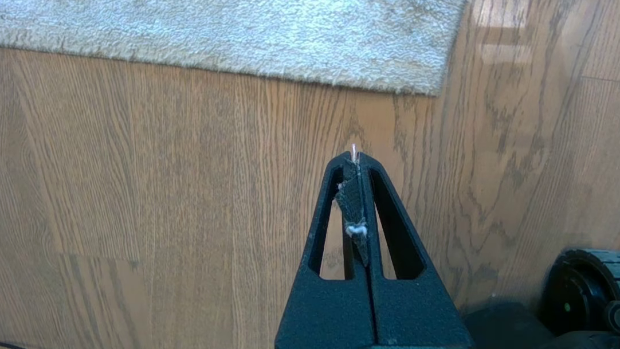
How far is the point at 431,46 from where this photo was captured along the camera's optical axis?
38.6cm

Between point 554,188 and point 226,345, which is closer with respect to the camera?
point 554,188

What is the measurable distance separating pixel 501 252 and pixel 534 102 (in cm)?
20.6

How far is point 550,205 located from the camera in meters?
0.47

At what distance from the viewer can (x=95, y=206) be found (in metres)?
0.51

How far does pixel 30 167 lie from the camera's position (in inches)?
19.45

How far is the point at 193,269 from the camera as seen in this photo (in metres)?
0.54

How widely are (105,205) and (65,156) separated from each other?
3.09 inches

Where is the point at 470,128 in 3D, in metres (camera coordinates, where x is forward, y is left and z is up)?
(0.437, -0.191, 0.054)

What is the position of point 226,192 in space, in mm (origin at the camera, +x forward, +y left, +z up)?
(488, 108, -24)

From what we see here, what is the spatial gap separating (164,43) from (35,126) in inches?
8.19

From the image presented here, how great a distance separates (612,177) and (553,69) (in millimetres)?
167

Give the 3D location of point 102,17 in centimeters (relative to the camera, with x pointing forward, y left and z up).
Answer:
(40.7, 22.1, 16.7)

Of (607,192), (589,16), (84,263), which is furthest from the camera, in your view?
(84,263)

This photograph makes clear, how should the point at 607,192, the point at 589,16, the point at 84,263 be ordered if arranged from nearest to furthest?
the point at 589,16
the point at 607,192
the point at 84,263

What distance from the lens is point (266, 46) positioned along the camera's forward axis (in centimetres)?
39.8

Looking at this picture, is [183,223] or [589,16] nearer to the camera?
[589,16]

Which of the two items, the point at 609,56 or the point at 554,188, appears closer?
the point at 609,56

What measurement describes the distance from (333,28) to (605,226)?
436mm

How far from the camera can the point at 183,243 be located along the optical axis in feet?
1.72

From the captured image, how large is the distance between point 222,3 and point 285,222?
0.27 m

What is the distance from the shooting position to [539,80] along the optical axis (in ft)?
1.35

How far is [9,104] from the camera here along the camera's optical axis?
462 mm
